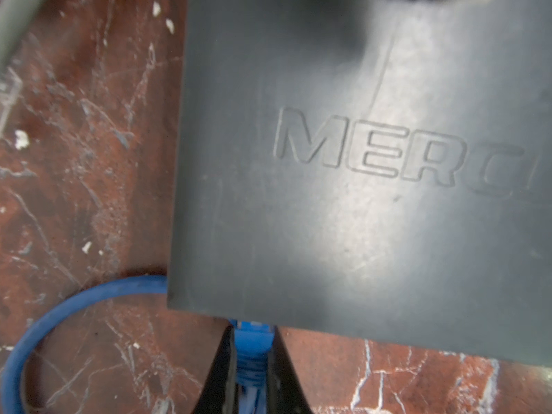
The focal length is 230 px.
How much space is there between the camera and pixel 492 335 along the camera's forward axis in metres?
0.081

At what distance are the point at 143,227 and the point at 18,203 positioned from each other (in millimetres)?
48

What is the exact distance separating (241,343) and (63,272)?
77 millimetres

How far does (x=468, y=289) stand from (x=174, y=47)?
0.117m

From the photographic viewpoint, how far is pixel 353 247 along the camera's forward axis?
0.232 ft

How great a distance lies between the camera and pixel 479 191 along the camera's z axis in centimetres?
6.9

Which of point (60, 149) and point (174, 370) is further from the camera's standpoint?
point (174, 370)

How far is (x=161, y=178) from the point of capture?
81 millimetres

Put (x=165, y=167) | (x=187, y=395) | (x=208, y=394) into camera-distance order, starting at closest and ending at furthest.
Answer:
(x=208, y=394), (x=165, y=167), (x=187, y=395)

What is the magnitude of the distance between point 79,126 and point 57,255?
49 mm

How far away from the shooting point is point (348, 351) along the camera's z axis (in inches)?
4.02

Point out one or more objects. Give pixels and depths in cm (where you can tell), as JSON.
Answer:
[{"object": "blue cable", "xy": [31, 341]}, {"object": "blue plug", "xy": [252, 346], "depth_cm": 7.8}]

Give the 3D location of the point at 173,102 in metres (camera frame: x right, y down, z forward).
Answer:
(-0.036, -0.033, 0.077)

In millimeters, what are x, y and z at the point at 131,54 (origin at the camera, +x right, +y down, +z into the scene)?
(-48, -47, 72)

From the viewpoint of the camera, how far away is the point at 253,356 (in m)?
0.079

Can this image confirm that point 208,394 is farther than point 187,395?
No

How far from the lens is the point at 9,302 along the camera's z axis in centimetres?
8.7

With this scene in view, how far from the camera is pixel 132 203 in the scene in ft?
0.271
